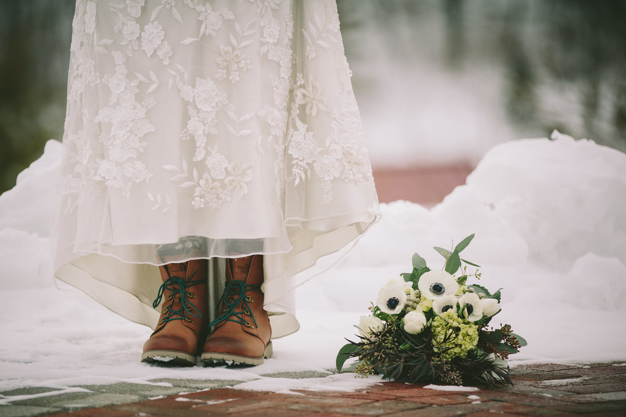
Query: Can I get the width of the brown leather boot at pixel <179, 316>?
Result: 0.09 m
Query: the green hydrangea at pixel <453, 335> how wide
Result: 0.08 m
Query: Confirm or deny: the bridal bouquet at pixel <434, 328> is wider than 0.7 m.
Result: No
